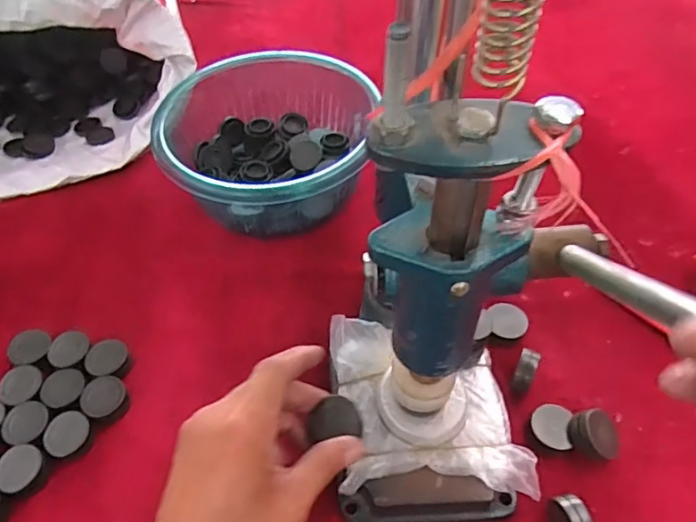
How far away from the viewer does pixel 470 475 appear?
1.147 feet

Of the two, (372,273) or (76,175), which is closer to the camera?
(372,273)

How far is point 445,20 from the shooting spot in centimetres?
76.1

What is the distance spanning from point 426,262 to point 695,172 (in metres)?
0.478

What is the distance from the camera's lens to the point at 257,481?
27.7 centimetres

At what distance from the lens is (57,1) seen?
509 millimetres

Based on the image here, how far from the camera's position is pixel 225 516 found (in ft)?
0.869

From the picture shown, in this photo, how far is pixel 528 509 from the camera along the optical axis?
362 millimetres

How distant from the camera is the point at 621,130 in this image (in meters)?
0.634

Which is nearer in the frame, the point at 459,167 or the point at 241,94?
the point at 459,167

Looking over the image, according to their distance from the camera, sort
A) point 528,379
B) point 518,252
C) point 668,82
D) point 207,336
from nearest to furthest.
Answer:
point 518,252 → point 528,379 → point 207,336 → point 668,82

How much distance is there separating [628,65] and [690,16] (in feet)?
0.464

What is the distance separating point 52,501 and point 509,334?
1.161 ft

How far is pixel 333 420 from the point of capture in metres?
0.343

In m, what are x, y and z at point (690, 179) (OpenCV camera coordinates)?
(0.345, -0.082, 0.577)

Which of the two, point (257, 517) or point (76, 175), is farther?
point (76, 175)

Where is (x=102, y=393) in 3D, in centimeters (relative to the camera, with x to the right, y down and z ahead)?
(-18.7, 10.1, 40.4)

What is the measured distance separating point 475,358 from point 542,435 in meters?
0.068

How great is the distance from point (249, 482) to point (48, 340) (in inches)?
9.98

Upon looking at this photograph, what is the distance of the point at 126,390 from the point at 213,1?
26.05 inches

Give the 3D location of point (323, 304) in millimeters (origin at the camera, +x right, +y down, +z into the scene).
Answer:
(-21, 37, 461)

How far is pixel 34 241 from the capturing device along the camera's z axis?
525mm

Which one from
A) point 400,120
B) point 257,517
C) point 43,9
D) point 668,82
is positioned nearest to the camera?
point 400,120
